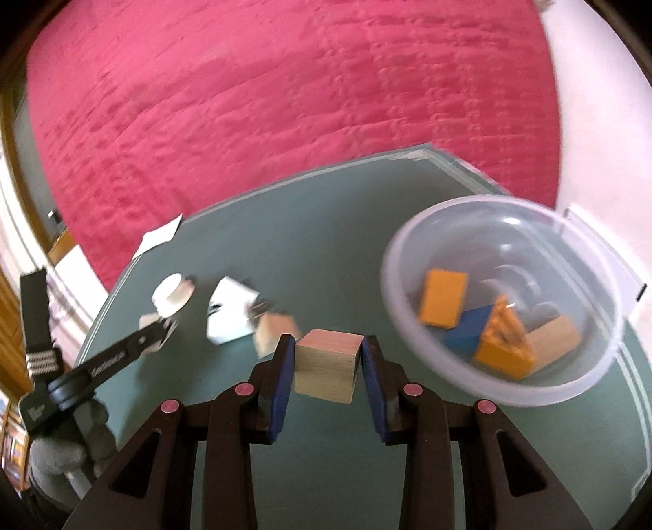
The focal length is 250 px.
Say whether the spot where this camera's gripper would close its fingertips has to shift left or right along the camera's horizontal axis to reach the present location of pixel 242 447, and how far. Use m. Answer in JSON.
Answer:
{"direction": "left", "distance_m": 0.023}

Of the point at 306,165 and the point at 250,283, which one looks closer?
the point at 250,283

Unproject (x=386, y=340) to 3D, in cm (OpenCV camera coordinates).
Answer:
(4.6, 5.0, 18.8)

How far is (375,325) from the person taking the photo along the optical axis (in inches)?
7.93

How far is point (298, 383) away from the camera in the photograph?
0.383 feet

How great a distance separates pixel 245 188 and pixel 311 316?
44.3cm

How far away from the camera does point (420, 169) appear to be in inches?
15.75

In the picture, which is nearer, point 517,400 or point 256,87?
point 517,400

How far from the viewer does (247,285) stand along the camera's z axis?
28.6 centimetres

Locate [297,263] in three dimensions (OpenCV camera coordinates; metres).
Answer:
(-0.034, -0.015, 0.292)

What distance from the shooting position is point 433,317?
179mm

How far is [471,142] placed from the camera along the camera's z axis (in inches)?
18.75

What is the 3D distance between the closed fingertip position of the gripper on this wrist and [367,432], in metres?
0.07

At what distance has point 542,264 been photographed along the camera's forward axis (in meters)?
0.18

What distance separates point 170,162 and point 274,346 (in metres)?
0.56

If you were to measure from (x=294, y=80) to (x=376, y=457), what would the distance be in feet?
1.95

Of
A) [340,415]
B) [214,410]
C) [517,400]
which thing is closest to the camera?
[214,410]

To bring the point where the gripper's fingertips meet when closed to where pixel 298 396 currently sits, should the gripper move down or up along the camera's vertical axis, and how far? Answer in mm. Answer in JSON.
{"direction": "down", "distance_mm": 52}

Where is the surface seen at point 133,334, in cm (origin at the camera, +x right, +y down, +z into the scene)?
(-15.1, 4.6, 15.0)

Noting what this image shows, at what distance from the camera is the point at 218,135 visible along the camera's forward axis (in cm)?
46.7

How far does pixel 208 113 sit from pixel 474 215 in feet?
1.81

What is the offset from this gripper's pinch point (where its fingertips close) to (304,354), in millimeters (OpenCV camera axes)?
(-11, -1, -18)

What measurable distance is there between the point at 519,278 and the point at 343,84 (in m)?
0.48

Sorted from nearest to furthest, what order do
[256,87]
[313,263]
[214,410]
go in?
[214,410], [313,263], [256,87]

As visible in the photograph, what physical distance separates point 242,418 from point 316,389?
0.182 ft

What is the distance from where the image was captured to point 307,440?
144mm

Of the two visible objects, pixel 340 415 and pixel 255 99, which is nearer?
pixel 340 415
